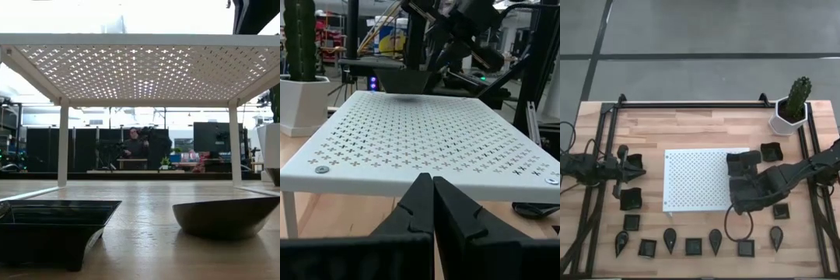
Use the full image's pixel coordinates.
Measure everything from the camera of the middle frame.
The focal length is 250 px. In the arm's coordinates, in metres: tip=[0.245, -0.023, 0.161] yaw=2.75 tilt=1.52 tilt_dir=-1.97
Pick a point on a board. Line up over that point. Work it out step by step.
Board: at (432, 140)
Going straight down, the gripper lands at: (427, 251)
Gap right in the picture ≈ 0.014 m
Gap up in the picture ≈ 0.145 m
Picture right, in the arm's axes = (cos(yaw), sin(yaw)) = (cos(2.75), sin(2.75)) = (-0.924, 0.382)
Picture up, in the arm's axes = (-sin(yaw), cos(yaw)) = (-0.382, -0.924)
Move = gap right · picture right + gap up · picture up = 0.014 · (-0.924, 0.382) + 0.145 · (-0.382, -0.924) = (-0.068, -0.129) m
Target = tip + move = (0.245, -0.023) + (-0.068, -0.129) = (0.177, -0.152) m
Distance to move = √((-0.068)² + (-0.129)²) = 0.146 m
Already lined up (within 0.02 m)? 0.146 ≥ 0.02, so no
